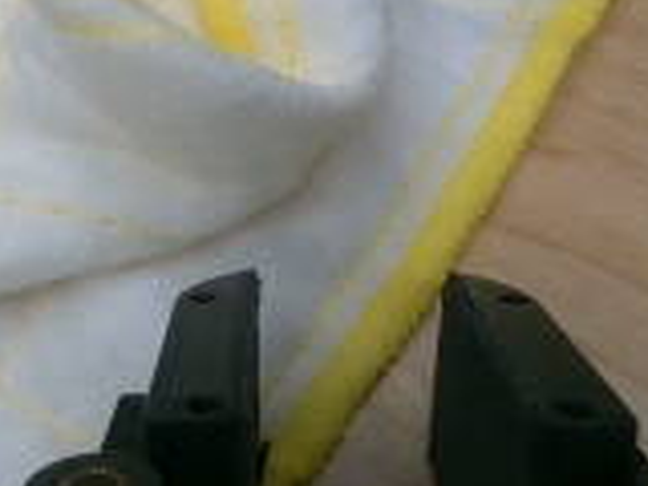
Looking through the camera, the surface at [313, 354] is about 11.6 cm away.
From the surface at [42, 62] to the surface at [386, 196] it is 5.2 cm.
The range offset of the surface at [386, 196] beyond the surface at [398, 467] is 2.2 cm.
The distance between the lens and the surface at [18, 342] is 11.5 cm.
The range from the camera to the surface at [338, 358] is 11.6 cm.
